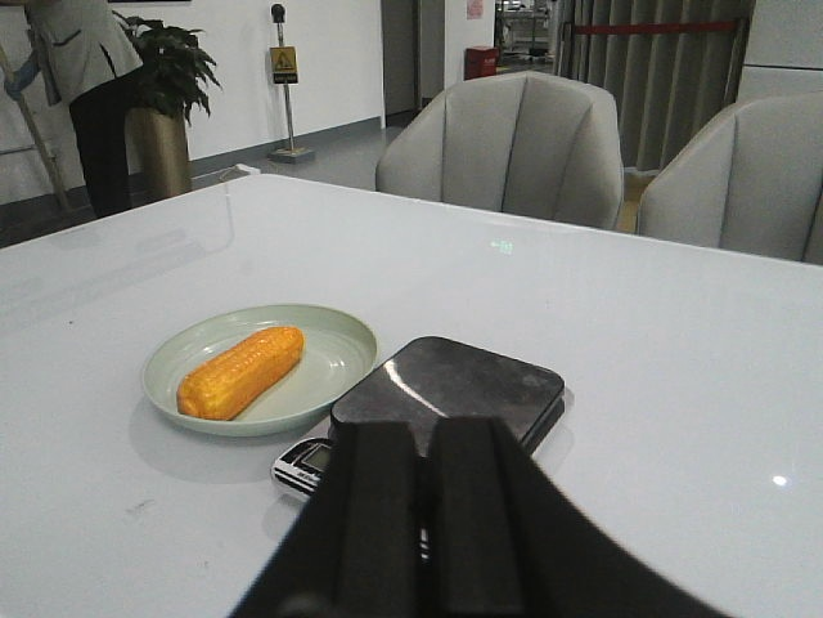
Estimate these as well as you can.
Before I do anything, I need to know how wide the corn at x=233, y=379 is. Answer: 0.043m, roughly.
